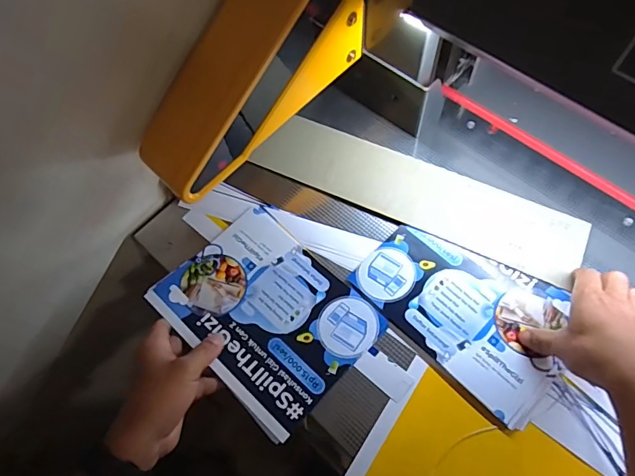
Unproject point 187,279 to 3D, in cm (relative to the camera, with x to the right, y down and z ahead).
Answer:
(-14.6, 4.6, 50.4)

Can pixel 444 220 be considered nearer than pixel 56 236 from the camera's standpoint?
No

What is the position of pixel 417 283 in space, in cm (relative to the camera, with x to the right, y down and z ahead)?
(10.8, 5.0, 49.0)

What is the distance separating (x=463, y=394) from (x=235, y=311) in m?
0.249

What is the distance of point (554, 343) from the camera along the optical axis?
40.5 centimetres

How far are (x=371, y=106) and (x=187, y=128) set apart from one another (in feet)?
0.883

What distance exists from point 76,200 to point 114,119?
3.65 inches

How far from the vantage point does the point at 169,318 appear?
476mm

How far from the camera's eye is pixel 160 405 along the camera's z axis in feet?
1.243

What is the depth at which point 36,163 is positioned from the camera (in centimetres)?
41.8

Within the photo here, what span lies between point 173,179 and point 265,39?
0.514 feet

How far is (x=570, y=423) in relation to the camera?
427 millimetres

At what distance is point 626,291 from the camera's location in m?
0.421

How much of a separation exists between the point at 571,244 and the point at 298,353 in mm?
325

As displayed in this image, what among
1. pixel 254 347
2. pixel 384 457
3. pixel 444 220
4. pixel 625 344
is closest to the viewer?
pixel 625 344

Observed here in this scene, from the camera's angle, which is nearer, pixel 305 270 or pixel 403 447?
pixel 403 447

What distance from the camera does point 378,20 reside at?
52.2 cm

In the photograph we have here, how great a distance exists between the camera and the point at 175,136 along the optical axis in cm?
44.6

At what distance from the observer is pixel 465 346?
1.508ft

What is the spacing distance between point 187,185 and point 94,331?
288 mm

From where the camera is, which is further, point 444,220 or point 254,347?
point 444,220

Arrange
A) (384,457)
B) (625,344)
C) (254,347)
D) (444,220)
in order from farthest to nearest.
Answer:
(444,220) → (254,347) → (384,457) → (625,344)

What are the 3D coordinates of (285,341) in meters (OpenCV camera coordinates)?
(-0.034, 0.109, 0.476)
